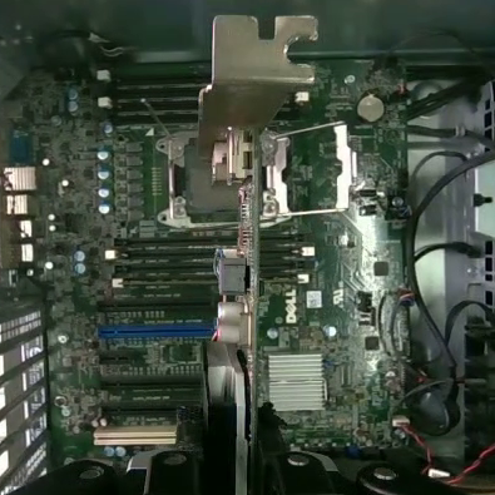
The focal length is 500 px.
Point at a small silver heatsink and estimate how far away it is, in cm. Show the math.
Pixel: (292, 379)
Opposite edges: (297, 354), (297, 411)
Span in pixels = 411 - 354 = 57 px
Actual span ~ 4.5 cm
Depth = focal length * actual span / span in pixels = 500 * 4.5 / 57 = 39.5 cm
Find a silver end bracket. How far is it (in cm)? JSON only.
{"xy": [260, 72], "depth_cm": 11.2}
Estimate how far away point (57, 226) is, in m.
0.38
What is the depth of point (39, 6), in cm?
28.5
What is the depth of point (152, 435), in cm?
38.1
